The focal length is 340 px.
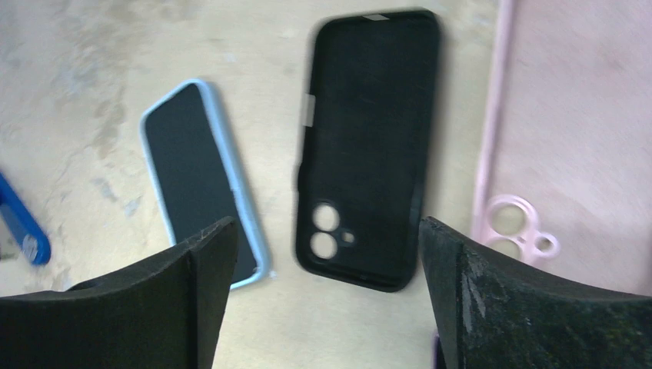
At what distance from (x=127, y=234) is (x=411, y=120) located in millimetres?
263

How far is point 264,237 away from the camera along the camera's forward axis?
0.228m

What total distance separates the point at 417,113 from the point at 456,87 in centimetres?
2.4

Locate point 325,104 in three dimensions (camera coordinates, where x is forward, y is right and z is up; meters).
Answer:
(0.200, -0.004, 0.051)

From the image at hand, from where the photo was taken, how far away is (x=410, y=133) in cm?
17.9

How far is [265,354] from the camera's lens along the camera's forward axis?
23.2 centimetres

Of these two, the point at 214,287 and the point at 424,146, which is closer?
the point at 214,287

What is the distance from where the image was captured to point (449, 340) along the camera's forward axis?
0.113 metres

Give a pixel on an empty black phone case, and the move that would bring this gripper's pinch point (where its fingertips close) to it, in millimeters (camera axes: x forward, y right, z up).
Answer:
(370, 147), offset (40, 23, 39)

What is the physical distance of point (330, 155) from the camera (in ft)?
0.656

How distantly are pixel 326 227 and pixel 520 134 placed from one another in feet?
0.381

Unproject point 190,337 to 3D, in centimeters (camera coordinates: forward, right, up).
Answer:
(9.9, -4.2, -4.4)

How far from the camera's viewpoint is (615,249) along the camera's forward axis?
143 mm

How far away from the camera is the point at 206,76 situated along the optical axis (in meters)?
0.246

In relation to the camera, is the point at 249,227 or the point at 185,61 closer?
the point at 249,227

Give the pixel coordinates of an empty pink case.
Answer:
(570, 138)

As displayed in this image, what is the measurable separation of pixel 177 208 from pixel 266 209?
0.238ft

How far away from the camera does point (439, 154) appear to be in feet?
0.582

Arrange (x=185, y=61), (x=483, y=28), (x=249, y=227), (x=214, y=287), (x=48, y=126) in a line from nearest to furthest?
(x=214, y=287), (x=483, y=28), (x=249, y=227), (x=185, y=61), (x=48, y=126)
